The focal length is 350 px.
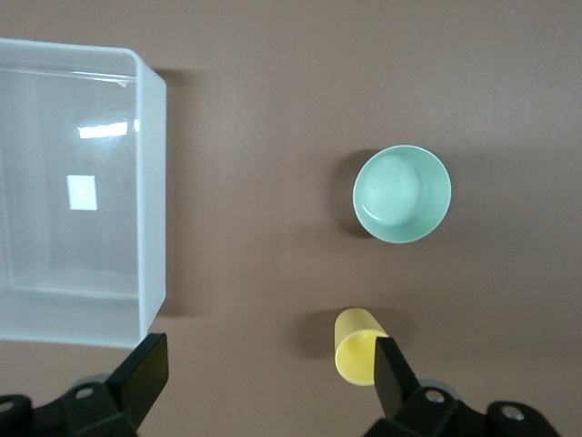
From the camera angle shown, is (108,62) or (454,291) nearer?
(108,62)

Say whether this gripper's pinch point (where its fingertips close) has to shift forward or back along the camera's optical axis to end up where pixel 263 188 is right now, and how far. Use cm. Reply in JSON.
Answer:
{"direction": "forward", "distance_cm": 30.3}

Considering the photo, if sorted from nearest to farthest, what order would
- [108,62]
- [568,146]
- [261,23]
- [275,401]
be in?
1. [108,62]
2. [261,23]
3. [568,146]
4. [275,401]

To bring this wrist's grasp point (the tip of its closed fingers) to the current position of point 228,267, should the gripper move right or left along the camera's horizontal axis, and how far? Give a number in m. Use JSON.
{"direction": "left", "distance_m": 0.080}

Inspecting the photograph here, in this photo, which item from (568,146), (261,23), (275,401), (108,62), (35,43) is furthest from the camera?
(275,401)

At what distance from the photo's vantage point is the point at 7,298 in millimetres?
475

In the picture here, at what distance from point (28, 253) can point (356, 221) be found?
17.90 inches

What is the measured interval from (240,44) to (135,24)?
0.419ft

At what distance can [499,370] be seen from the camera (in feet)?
1.739

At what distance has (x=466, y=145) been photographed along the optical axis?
458mm

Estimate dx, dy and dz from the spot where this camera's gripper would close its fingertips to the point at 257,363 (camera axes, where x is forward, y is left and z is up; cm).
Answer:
(35.9, 4.3, -14.8)

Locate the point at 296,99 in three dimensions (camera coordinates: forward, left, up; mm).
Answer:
(443, -4, 154)

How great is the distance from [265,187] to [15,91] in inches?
13.11

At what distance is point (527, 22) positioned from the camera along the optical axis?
427 mm

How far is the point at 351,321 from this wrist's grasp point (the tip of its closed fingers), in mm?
314

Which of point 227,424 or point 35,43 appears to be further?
point 227,424

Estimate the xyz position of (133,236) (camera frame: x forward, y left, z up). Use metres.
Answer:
(0.480, 0.219, -0.019)

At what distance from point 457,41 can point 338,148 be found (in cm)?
19.4

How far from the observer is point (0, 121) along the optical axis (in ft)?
1.459

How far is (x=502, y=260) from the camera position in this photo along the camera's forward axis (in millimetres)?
492

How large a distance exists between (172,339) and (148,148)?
0.282m

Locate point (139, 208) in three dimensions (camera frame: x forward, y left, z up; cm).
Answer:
(37.5, 16.5, 1.4)

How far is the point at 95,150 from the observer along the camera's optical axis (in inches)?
17.87

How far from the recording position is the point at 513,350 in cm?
52.3

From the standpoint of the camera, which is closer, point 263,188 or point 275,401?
point 263,188

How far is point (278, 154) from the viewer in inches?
18.02

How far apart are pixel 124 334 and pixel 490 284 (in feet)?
1.623
